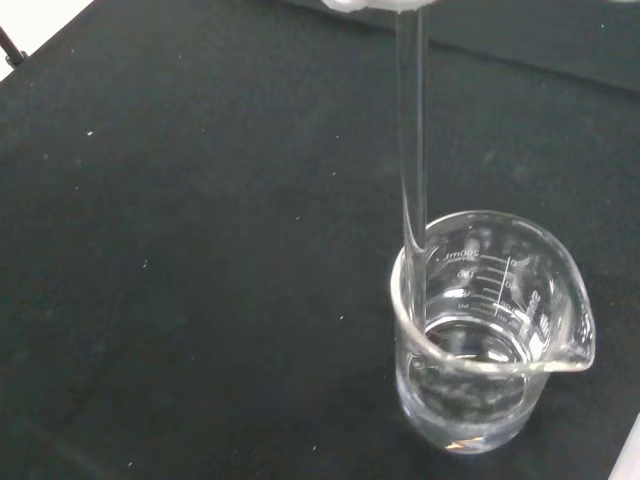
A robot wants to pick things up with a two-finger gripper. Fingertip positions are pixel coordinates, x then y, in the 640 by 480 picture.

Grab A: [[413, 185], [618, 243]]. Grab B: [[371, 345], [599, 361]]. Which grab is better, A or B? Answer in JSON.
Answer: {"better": "B", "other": "misses"}

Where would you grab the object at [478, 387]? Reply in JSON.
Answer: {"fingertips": [[374, 293], [606, 354]]}

